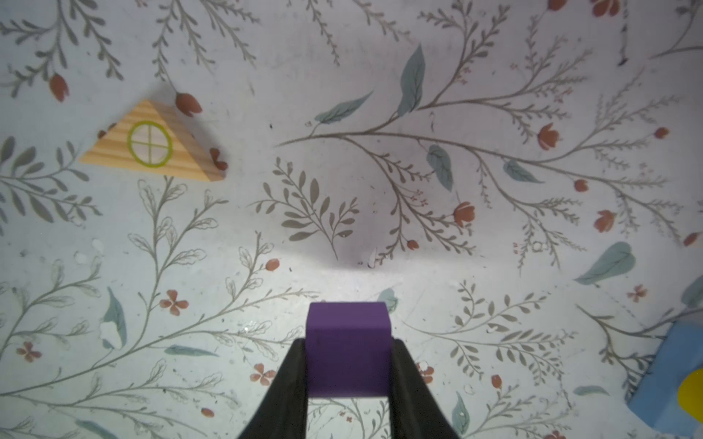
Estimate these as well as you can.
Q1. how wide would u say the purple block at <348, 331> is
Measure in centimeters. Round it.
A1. Around 3 centimeters across.

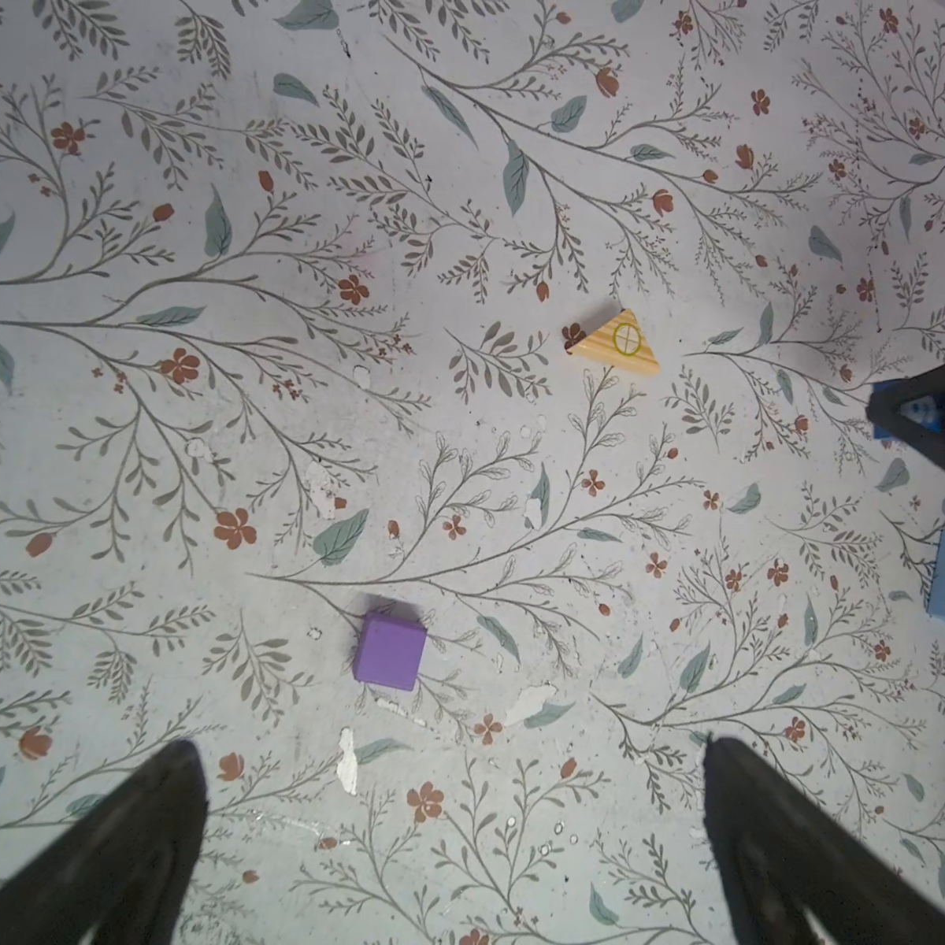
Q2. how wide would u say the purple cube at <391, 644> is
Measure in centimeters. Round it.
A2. Around 3 centimeters across.

